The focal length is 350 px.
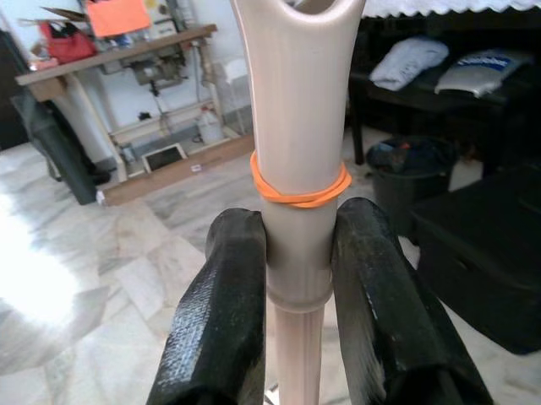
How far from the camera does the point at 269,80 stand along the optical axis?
6.8 centimetres

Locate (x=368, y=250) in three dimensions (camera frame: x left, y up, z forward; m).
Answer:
(-0.022, -0.011, 0.077)

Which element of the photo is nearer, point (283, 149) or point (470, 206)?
point (283, 149)

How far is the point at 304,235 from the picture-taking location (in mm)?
87

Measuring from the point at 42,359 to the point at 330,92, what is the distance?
1.420 m

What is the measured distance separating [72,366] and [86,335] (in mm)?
113

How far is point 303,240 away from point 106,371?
3.933 feet

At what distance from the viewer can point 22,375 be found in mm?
1101

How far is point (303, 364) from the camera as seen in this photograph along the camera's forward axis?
129 mm

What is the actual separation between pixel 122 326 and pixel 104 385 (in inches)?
7.96

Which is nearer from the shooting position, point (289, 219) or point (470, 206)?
point (289, 219)

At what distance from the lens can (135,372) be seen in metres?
1.026

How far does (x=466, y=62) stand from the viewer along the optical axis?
104.5 centimetres

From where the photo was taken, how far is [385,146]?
118.1 cm

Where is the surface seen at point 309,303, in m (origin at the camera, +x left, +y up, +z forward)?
(-0.012, -0.031, 0.106)

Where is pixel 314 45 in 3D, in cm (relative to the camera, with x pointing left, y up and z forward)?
(-0.8, 2.9, 6.4)

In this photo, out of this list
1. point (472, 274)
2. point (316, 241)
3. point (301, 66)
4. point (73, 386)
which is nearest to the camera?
point (301, 66)

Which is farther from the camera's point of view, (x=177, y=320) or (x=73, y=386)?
(x=73, y=386)

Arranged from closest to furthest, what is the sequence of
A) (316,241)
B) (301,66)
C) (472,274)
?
1. (301,66)
2. (316,241)
3. (472,274)

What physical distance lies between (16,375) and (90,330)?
230mm

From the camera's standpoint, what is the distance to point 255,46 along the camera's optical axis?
0.220 ft

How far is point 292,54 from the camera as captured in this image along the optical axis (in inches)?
2.54
